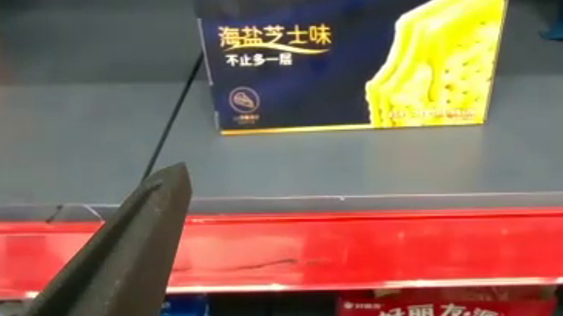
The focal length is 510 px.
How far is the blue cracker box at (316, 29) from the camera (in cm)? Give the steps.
True size ≈ 16.7 cm
Edges: (200, 34), (504, 23)
Size in pixels = sqrt((504 - 200)^2 + (34 - 23)^2) = 304 px
Distance from the camera = focal length * true size / size in pixels = 510 * 16.7 / 304 = 28.0 cm
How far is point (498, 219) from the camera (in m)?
0.266
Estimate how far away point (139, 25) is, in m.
0.458
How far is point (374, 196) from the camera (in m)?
0.265
